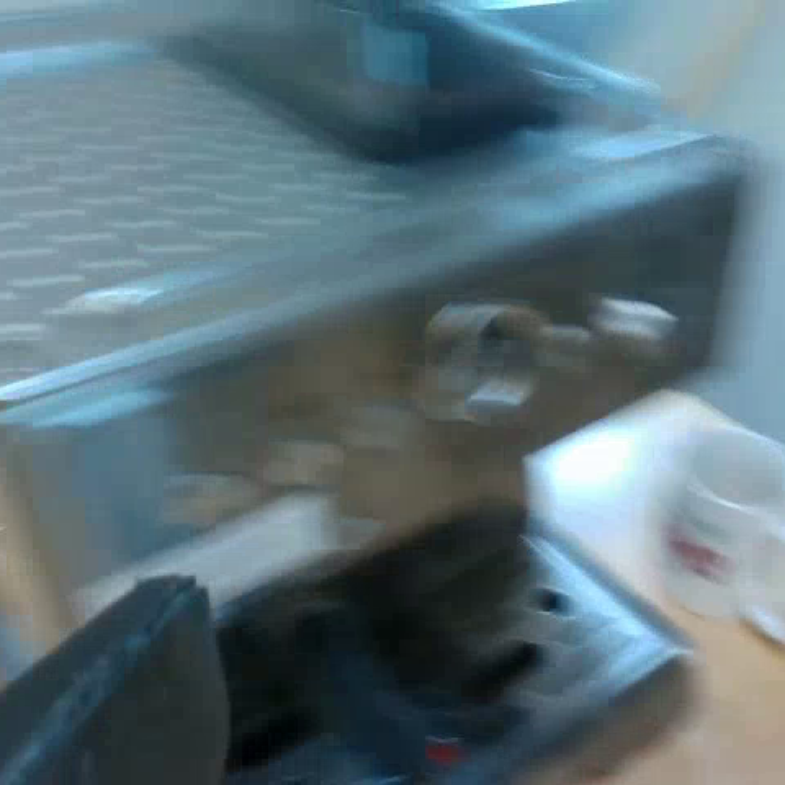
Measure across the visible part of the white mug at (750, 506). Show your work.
Real size ≈ 11.6 cm
Edges: (728, 616), (764, 438)
Size in pixels = √((764 - 728)² + (616 - 438)²) = 182 px
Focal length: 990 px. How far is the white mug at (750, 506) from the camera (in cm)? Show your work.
Distance = focal length · real size / size in pixels = 990 · 11.6 / 182 = 63.1 cm
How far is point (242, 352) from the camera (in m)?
0.258
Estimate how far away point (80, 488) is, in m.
0.241
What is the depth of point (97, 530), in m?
0.248
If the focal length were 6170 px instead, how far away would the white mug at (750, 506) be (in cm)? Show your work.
Distance = focal length · real size / size in pixels = 6170 · 11.6 / 182 = 393.3 cm
